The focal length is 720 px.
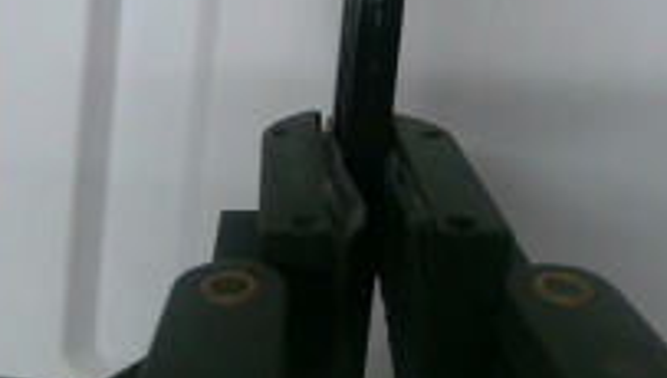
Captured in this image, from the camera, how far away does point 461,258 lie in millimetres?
69

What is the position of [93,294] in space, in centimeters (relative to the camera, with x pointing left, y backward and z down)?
(5.5, -16.2, 2.4)

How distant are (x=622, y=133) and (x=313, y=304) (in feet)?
0.243

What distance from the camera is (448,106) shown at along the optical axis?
13.1 cm

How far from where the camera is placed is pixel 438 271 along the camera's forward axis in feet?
0.227

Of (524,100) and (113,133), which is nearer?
(524,100)

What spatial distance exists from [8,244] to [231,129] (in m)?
0.063

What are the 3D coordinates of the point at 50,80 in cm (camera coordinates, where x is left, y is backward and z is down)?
(6.4, -15.5, -2.4)

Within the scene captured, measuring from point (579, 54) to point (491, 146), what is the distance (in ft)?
0.071

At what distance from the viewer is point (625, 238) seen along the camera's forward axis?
0.410 ft

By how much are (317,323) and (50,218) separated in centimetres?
10.6

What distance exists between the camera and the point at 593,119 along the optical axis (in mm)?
124

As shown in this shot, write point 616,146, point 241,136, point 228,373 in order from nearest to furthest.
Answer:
point 228,373
point 616,146
point 241,136

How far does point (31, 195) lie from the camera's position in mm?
160

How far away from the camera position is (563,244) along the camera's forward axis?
128mm

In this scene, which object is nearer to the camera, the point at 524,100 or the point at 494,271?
the point at 494,271

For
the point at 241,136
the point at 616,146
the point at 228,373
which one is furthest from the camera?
the point at 241,136

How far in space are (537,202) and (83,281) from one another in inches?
3.93

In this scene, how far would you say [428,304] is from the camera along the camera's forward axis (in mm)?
70

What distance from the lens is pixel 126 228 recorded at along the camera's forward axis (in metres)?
0.158

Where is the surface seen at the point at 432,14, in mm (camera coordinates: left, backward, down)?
(-18, -130, -32)

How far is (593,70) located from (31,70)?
11.8 centimetres

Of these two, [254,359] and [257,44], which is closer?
[254,359]
